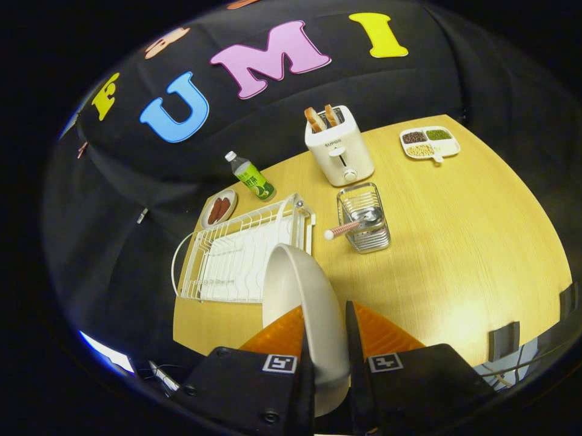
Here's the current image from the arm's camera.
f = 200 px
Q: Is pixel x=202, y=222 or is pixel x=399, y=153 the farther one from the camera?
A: pixel x=202, y=222
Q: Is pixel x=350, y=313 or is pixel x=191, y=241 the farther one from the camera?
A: pixel x=191, y=241
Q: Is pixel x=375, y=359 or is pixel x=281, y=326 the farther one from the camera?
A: pixel x=281, y=326
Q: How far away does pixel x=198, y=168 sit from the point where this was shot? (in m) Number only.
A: 0.838
